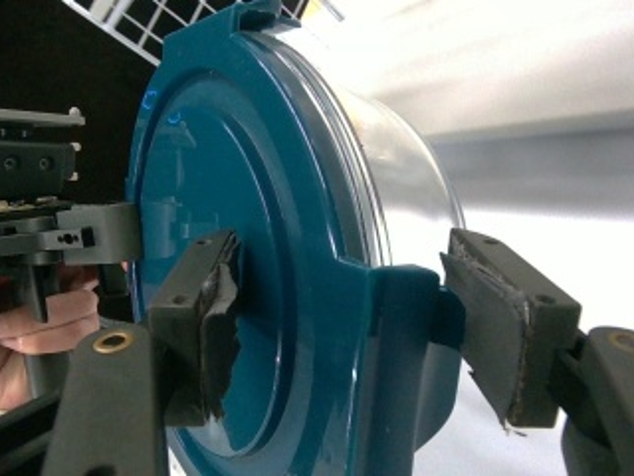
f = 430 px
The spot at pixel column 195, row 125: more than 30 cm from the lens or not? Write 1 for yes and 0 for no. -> 0
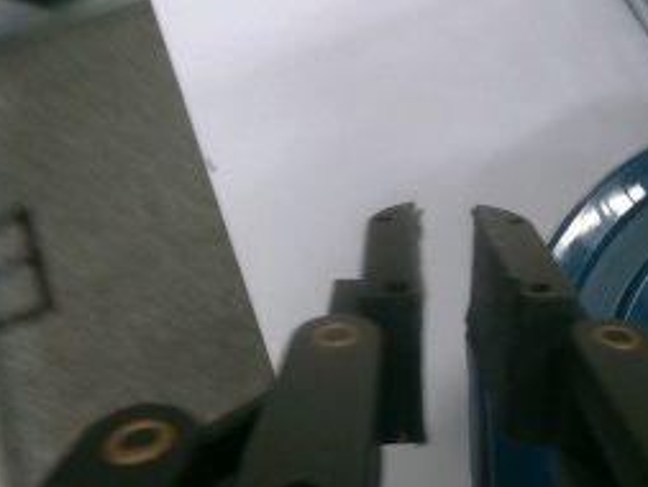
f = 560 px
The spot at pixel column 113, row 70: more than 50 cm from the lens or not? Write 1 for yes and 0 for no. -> 1
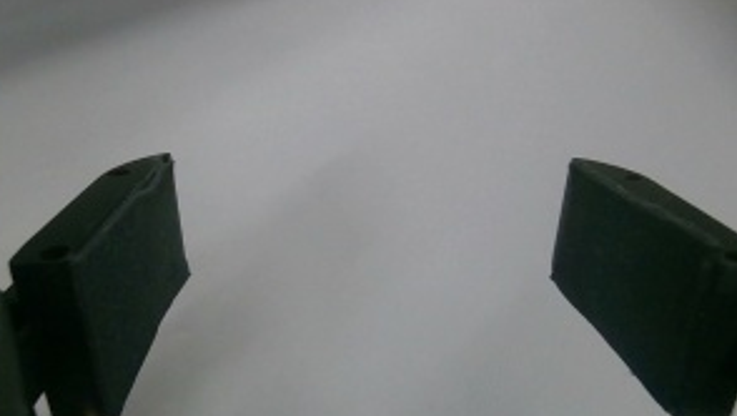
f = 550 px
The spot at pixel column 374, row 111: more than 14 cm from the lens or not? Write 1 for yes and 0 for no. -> 1
